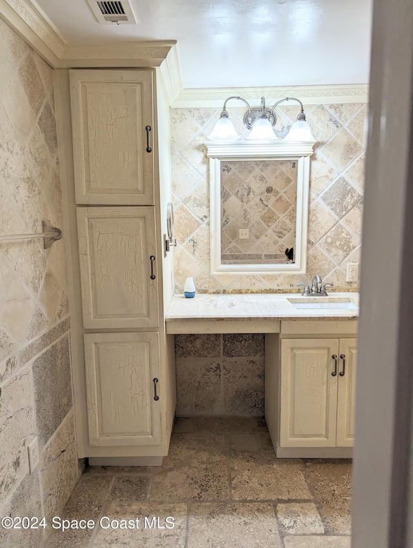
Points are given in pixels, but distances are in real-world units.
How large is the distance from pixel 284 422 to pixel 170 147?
73.9 inches

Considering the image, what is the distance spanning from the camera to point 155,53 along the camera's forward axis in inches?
68.6

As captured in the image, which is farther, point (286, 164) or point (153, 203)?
point (286, 164)

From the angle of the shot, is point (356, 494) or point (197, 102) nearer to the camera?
point (356, 494)

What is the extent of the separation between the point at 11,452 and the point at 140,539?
735 millimetres

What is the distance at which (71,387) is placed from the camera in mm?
1938

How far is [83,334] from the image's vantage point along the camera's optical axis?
1946 millimetres

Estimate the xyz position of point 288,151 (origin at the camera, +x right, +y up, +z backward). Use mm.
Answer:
(541, 811, -2406)

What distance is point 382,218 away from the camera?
0.34m

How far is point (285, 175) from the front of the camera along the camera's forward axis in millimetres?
2459

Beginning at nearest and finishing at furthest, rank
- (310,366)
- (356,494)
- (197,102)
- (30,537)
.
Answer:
(356,494)
(30,537)
(310,366)
(197,102)

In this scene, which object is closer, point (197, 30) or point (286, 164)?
point (197, 30)

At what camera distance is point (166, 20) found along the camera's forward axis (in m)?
1.53

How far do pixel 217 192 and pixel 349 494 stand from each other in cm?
191

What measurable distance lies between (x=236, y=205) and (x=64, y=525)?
79.6 inches

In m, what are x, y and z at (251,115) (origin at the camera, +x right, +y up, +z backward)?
(0.29, 1.04, -2.38)

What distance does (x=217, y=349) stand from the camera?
8.49 ft

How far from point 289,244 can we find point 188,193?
79cm

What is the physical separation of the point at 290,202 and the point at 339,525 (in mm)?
1840

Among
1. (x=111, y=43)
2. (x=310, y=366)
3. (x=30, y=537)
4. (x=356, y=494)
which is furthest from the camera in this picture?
(x=310, y=366)

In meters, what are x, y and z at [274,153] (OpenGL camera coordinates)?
(0.45, 0.80, -2.41)

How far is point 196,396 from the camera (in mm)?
2629

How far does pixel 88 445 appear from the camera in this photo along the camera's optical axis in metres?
2.00
